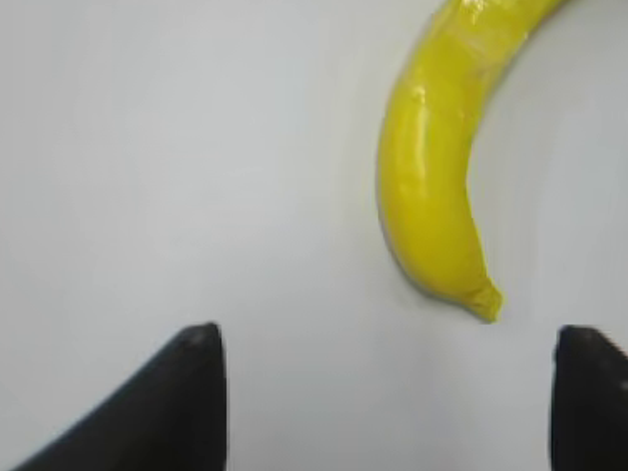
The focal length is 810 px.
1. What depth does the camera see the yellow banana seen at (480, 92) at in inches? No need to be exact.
about 11 in
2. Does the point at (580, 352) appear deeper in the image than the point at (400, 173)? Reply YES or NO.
NO
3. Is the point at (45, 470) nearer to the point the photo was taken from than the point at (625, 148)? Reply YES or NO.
YES
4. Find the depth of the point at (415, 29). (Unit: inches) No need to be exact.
about 13 in
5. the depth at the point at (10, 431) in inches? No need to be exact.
about 12 in
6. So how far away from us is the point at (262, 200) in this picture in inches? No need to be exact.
about 12 in
